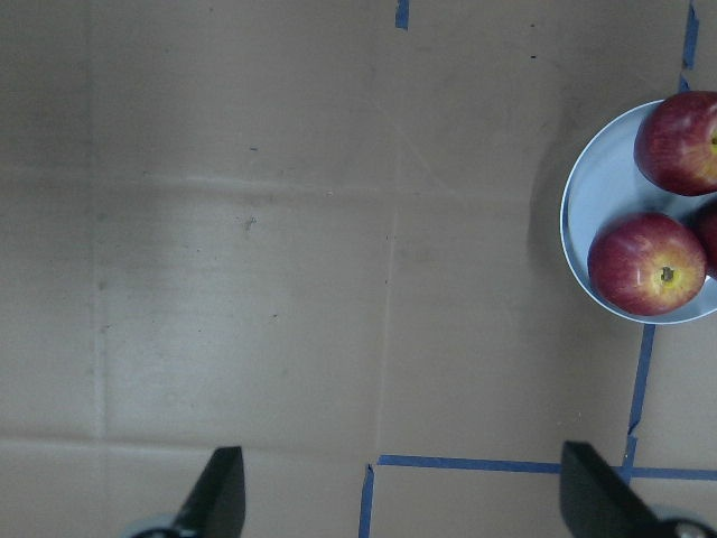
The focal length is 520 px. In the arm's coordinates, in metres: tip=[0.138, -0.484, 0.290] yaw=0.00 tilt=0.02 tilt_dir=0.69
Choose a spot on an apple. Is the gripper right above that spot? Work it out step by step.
Apple: at (676, 140)
Going straight down, the gripper lands at: (372, 307)
Error right in the image: about 0.215 m
Error up in the image: about 0.125 m
Image right, in the arm's axes = (cos(yaw), sin(yaw)) = (cos(0.00), sin(0.00)) = (1.000, 0.000)
Image up, in the arm's axes = (-sin(yaw), cos(yaw)) = (0.000, 1.000)
Move = error right * image right + error up * image up = 0.215 * (1.000, 0.000) + 0.125 * (0.000, 1.000) = (0.215, 0.125) m
New position = tip + move = (0.138, -0.484) + (0.215, 0.125) = (0.353, -0.359) m
Distance to move = sqrt(0.215^2 + 0.125^2) = 0.249 m
Lined up (within 0.02 m)? 0.249 >= 0.02, so no
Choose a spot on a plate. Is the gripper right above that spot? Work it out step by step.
Plate: at (606, 187)
Going straight down, the gripper lands at: (372, 307)
Error right in the image: about 0.196 m
Error up in the image: about 0.097 m
Image right, in the arm's axes = (cos(yaw), sin(yaw)) = (cos(0.00), sin(0.00)) = (1.000, 0.000)
Image up, in the arm's axes = (-sin(yaw), cos(yaw)) = (0.000, 1.000)
Move = error right * image right + error up * image up = 0.196 * (1.000, 0.000) + 0.097 * (0.000, 1.000) = (0.196, 0.097) m
New position = tip + move = (0.138, -0.484) + (0.196, 0.097) = (0.334, -0.387) m
Distance to move = sqrt(0.196^2 + 0.097^2) = 0.219 m
Lined up (within 0.02 m)? 0.219 >= 0.02, so no
